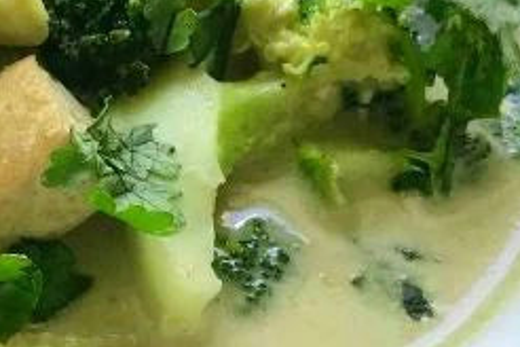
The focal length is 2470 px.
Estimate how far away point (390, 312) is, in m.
0.317
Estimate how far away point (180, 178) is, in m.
0.314
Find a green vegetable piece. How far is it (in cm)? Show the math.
Location: (197, 193)
Opposite edges: (178, 333), (180, 66)
Size in the image = sqrt((180 - 178)^2 + (333 - 66)^2) = 267 px
Physical size ≈ 3.4 cm
Depth = focal length * physical size / size in the image = 2470 * 3.4 / 267 = 31.5 cm
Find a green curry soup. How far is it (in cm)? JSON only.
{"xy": [66, 92], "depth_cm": 32.5}
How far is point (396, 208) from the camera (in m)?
0.328
